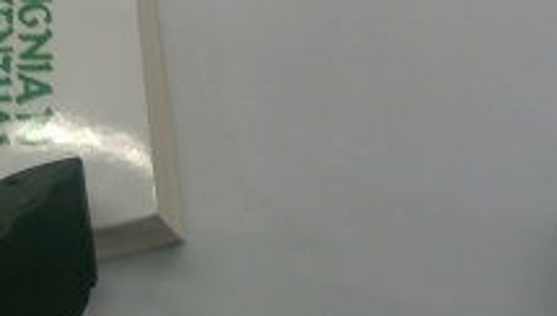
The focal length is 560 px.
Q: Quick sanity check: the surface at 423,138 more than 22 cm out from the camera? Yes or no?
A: No.
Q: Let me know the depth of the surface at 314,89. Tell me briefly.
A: I'd estimate 12.5 cm.
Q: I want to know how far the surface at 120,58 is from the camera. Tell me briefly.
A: The depth is 11.2 cm.
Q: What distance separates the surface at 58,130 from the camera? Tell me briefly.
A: The depth is 10.7 cm.
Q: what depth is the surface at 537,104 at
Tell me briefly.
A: 11.8 cm, roughly.
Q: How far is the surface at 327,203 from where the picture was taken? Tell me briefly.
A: About 11.4 cm from the camera.
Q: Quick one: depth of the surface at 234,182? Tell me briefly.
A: The camera is 11.7 cm from the surface at 234,182.
